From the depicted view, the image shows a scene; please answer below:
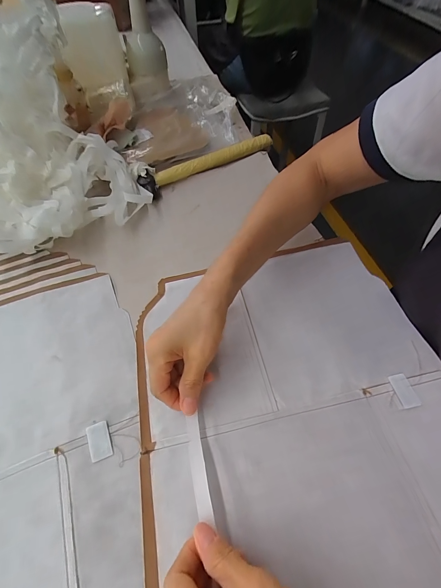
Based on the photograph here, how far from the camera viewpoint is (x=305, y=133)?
142.1cm

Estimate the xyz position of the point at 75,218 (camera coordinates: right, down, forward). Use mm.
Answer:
(-204, -107, 400)

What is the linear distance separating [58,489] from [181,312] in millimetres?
192

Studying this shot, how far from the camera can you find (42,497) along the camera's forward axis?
0.252 metres

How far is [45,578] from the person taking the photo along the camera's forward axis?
0.224m

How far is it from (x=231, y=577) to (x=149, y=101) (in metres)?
0.849

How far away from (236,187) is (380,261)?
0.876ft

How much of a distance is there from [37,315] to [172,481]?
25.1cm

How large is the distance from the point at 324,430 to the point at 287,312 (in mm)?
136

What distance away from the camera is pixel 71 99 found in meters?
0.552

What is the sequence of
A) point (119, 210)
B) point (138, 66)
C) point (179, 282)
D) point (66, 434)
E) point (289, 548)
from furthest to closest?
point (138, 66)
point (119, 210)
point (179, 282)
point (66, 434)
point (289, 548)

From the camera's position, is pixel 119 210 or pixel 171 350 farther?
pixel 119 210

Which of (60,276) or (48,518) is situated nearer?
(48,518)

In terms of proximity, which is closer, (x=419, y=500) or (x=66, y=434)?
(x=419, y=500)

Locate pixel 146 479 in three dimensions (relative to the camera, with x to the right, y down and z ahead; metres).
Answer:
(-0.067, 0.169, 0.258)

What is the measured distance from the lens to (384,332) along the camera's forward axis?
0.332 m

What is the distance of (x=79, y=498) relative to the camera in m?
0.251

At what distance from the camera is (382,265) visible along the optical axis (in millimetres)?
371

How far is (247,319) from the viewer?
1.111 feet

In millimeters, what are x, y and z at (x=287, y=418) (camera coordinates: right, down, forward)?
(67, 123, 282)

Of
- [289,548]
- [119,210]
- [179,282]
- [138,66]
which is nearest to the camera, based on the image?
[289,548]

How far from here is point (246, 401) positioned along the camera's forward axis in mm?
293

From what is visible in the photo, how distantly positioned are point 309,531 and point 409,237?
0.320 meters
